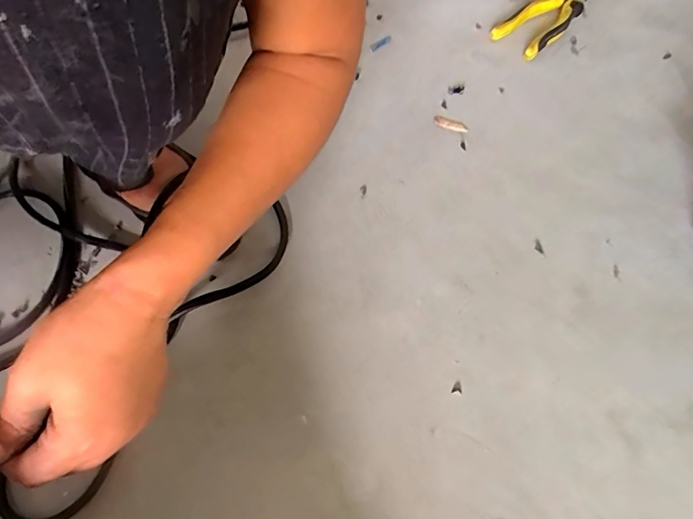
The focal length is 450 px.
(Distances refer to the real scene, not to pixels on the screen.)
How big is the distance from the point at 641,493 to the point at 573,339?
139mm

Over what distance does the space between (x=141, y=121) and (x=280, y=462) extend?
1.042 ft

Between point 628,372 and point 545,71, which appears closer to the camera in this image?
point 628,372

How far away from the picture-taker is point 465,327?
46.1cm

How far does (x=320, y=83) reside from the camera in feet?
0.980

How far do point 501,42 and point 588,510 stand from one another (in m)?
0.581

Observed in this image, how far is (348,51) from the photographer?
305 mm

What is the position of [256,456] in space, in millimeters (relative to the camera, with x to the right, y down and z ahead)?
(-83, 180, 387)

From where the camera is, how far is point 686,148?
592 millimetres

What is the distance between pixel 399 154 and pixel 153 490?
17.51 inches

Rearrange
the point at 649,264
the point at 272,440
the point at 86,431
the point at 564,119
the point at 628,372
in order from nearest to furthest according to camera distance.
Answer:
1. the point at 86,431
2. the point at 272,440
3. the point at 628,372
4. the point at 649,264
5. the point at 564,119

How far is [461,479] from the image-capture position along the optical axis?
0.388 m

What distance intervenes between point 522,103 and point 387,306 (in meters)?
0.330

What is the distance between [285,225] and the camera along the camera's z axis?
1.633ft

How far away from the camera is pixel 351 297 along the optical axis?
47.4 cm

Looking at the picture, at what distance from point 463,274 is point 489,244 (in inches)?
1.90

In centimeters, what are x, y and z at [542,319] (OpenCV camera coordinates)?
(19.3, 6.2, 46.7)

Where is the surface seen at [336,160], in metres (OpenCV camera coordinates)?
(-0.015, -0.117, 0.550)

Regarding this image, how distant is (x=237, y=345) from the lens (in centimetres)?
43.8

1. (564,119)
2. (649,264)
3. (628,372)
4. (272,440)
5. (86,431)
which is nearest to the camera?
(86,431)

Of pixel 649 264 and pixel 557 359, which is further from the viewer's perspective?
pixel 649 264

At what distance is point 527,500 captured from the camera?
38.3 centimetres

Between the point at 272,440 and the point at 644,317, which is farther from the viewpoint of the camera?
the point at 644,317
